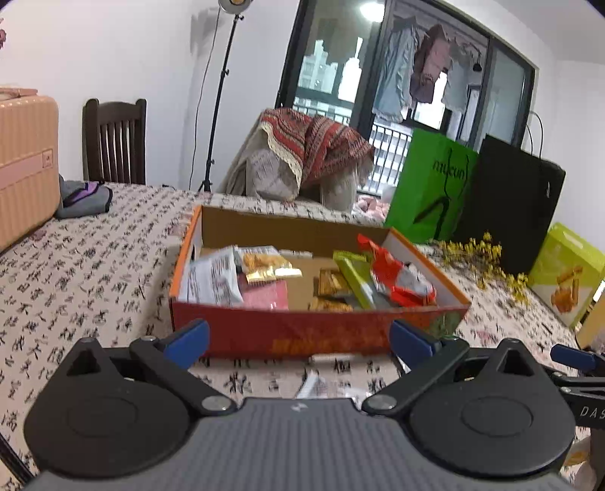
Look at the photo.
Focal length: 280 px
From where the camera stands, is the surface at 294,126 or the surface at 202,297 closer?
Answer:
the surface at 202,297
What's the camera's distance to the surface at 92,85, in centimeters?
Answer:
56.5 centimeters
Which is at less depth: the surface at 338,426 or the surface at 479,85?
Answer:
the surface at 338,426
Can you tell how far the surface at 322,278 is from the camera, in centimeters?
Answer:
38.9 centimeters
